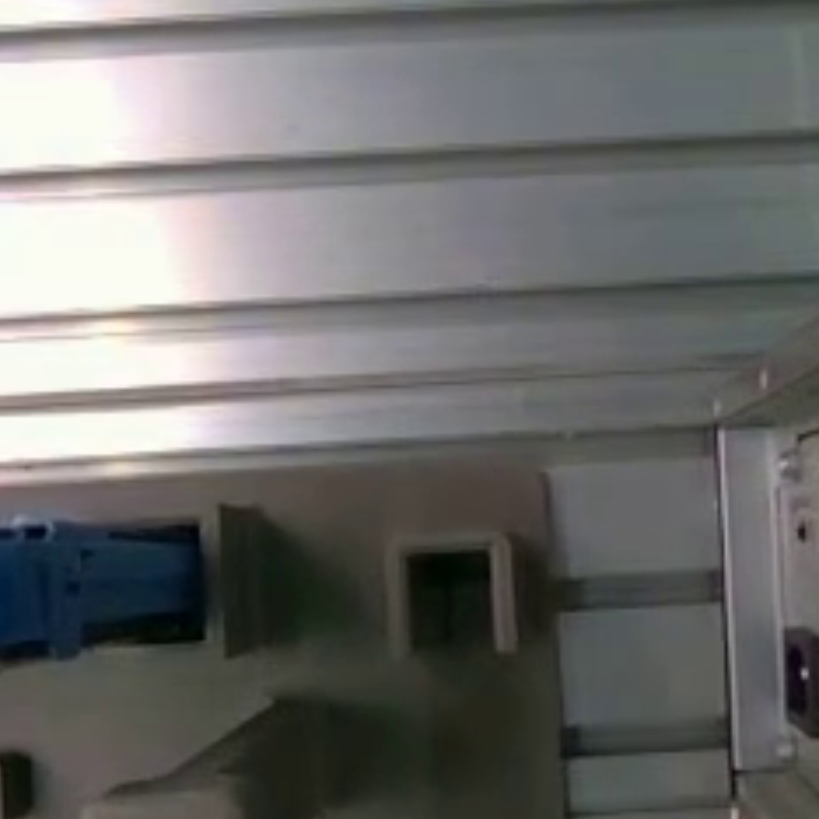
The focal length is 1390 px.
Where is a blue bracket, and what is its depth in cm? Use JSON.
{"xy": [47, 593], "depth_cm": 23.3}
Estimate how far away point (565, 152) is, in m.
0.381
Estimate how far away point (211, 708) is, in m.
0.367
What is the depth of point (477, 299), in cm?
37.9
